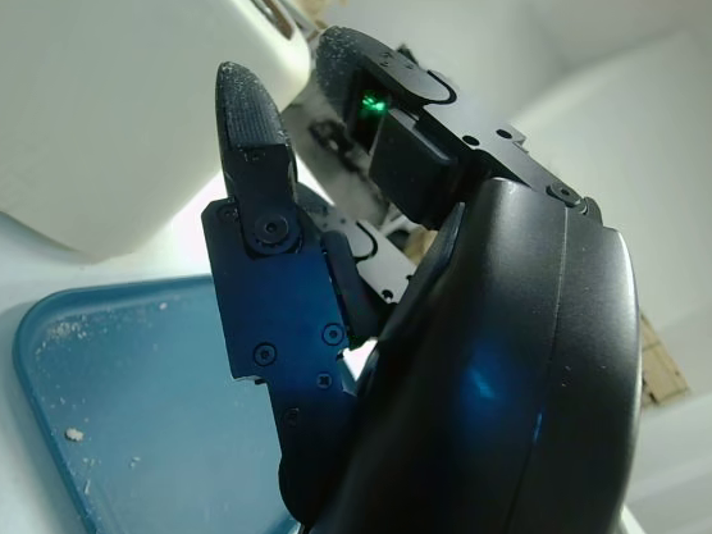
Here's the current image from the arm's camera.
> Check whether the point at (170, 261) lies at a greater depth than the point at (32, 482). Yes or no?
Yes
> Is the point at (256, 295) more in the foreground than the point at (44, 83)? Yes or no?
Yes
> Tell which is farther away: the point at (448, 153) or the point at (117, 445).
The point at (117, 445)
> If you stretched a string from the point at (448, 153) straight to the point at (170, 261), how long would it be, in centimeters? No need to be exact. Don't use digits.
Eighteen centimetres
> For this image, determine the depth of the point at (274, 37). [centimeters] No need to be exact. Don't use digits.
Fifteen centimetres
